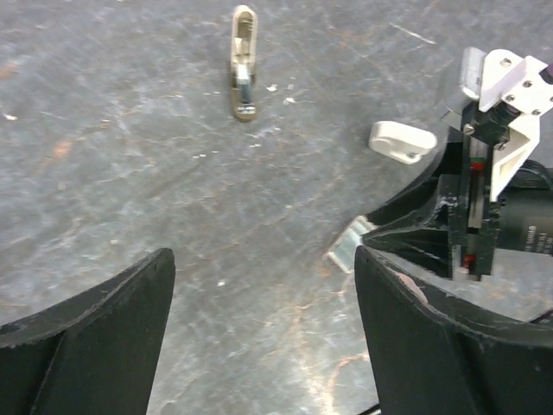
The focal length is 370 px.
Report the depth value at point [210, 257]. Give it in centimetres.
About 35.9 cm
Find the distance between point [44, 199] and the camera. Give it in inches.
About 13.2 in
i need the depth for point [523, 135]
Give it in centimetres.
About 19.0 cm
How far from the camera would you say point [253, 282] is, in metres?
About 0.363 m
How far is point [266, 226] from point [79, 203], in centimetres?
About 17.9 cm
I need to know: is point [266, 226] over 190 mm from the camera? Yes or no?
Yes
